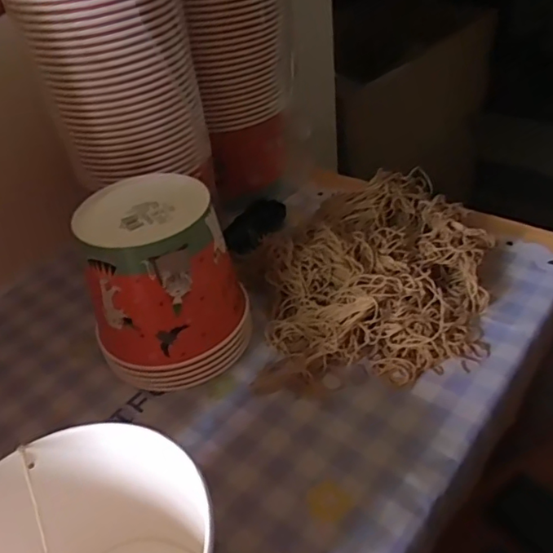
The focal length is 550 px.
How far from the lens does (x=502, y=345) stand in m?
0.56

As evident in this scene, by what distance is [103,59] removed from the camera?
535 millimetres

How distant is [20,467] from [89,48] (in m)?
0.38

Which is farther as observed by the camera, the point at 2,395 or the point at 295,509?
the point at 2,395

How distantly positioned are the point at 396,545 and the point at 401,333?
203 millimetres

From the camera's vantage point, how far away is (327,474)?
471 mm

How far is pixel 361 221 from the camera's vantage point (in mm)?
656

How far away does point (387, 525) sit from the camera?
42.8 centimetres

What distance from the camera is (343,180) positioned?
85.1 cm

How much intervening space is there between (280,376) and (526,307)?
0.914ft

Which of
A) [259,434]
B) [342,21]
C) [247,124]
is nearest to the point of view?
[259,434]

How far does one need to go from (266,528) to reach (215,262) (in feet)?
0.78

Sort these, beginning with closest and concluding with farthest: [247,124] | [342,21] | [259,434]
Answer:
[259,434], [247,124], [342,21]

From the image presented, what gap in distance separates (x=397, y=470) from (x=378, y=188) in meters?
0.35

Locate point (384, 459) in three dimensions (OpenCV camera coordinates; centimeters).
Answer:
(9.3, 15.7, 47.4)

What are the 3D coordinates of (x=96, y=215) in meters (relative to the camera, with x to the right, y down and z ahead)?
(-0.170, -0.057, 0.522)

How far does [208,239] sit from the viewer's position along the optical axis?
509mm

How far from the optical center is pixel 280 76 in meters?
0.74

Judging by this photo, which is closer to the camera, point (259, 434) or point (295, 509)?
point (295, 509)

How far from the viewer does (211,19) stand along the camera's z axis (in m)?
0.66

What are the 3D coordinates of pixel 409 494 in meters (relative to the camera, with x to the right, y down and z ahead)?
(0.107, 0.176, 0.446)

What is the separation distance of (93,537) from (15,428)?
0.777 ft

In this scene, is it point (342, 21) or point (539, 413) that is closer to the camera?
point (539, 413)
